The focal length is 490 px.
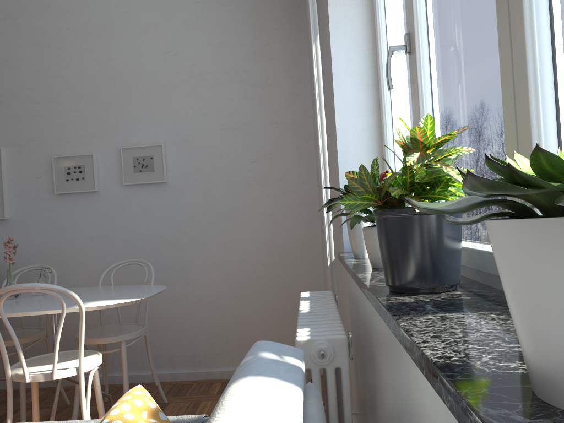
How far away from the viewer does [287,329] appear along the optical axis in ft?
11.5

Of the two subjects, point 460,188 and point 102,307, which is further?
point 102,307

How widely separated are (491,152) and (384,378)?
1.96ft

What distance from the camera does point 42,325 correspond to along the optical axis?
3.60 meters

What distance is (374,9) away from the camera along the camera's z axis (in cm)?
234

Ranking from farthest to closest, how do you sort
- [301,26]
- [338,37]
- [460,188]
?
[301,26], [338,37], [460,188]

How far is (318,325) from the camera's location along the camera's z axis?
1502 millimetres

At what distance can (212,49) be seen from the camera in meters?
3.53

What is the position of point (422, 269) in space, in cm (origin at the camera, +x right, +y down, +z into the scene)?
(29, 10, 101)

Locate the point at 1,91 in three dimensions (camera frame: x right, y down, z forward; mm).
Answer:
(-2073, -950, 3614)

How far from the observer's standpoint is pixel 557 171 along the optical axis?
396 millimetres

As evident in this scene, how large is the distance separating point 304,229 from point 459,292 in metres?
2.49

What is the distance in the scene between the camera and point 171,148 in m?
3.55

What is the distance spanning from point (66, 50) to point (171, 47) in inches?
30.7

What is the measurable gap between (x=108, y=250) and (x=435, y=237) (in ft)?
9.93

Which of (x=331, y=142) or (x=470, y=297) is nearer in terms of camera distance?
(x=470, y=297)

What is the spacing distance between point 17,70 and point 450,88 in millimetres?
3381

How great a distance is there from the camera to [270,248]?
3.51m

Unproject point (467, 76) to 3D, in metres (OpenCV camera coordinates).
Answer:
(0.46, -0.36, 1.22)

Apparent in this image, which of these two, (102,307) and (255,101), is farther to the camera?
(255,101)

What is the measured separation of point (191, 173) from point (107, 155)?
2.10ft

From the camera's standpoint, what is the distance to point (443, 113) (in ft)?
4.74

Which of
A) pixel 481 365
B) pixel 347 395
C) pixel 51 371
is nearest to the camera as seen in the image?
pixel 481 365
